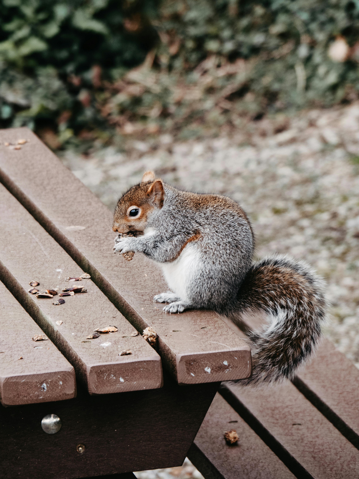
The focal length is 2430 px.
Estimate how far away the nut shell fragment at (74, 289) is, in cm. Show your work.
Endpoints: (62, 289), (86, 289)
Real span ~ 3.4 cm
Span in the image = 86 - 62 = 24 px
Distance from the camera = focal length * real span / span in the image = 2430 * 3.4 / 24 = 344.2 cm
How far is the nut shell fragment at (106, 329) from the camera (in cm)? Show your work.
Endpoints: (94, 331), (117, 328)
Real span ~ 3.2 cm
Span in the image = sqrt((117 - 94)**2 + (331 - 328)**2) = 23 px
Distance from the camera = focal length * real span / span in the image = 2430 * 3.2 / 23 = 338.1 cm
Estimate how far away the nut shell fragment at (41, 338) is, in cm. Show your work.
Endpoints: (32, 339), (48, 337)
Real span ~ 2.1 cm
Span in the image = sqrt((48 - 32)**2 + (339 - 337)**2) = 16 px
Distance from the camera = focal length * real span / span in the image = 2430 * 2.1 / 16 = 318.9 cm
